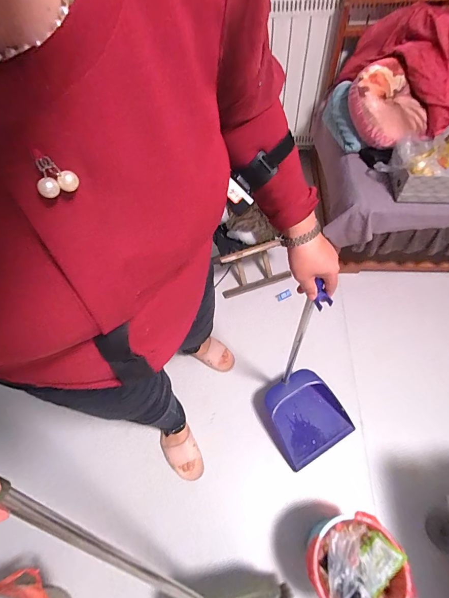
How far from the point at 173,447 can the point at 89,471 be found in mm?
322

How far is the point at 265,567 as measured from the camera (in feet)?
3.104

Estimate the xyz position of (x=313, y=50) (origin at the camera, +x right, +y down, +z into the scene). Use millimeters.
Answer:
(418, -1172, 1470)

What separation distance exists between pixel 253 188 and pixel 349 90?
42.77 inches

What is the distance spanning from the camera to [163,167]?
205 mm

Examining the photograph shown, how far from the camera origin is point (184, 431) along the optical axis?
3.567ft

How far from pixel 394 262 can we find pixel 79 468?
5.012 ft

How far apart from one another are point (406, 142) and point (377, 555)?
119.2 cm

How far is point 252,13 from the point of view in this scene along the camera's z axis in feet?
0.796

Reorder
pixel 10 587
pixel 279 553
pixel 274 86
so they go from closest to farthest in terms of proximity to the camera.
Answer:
pixel 274 86, pixel 10 587, pixel 279 553

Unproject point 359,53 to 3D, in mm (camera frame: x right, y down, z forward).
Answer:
(576, -1046, 1330)

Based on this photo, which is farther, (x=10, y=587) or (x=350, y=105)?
(x=350, y=105)

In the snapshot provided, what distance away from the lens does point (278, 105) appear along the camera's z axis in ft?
1.295

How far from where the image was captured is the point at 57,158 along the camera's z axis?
0.155 m

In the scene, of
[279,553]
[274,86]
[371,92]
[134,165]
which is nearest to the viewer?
[134,165]

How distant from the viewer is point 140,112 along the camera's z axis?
0.178m

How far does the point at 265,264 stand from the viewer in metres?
1.451

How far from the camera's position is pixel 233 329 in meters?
1.368

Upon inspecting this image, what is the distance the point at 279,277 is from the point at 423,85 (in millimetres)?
865

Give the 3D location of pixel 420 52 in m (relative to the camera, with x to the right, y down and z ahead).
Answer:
(0.704, -0.885, 1.118)

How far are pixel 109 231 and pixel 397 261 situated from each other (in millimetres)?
1501

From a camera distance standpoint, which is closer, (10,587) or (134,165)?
(134,165)

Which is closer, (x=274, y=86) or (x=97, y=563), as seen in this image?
(x=274, y=86)
